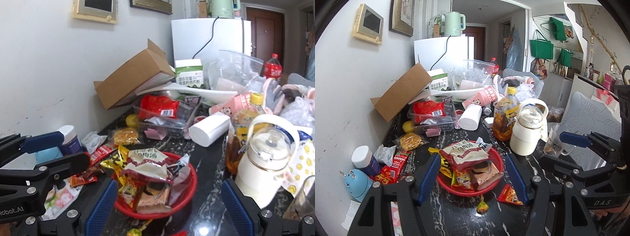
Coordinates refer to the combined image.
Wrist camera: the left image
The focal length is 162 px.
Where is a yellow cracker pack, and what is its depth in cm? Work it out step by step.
Pixel: (124, 135)
Opposite edges: (110, 138), (139, 135)
Size in pixels = √((139 - 110)² + (138 - 135)²) = 29 px
True size ≈ 9.8 cm
Depth = focal length · true size / size in pixels = 162 · 9.8 / 29 = 54.7 cm
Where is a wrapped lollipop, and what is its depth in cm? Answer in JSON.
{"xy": [135, 234], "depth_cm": 24.7}
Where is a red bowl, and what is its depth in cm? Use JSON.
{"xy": [191, 180], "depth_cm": 30.7}
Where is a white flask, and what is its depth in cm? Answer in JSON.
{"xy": [265, 164], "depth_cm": 22.3}
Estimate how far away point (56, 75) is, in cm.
39.3
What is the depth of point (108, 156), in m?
0.476
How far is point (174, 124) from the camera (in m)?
0.523
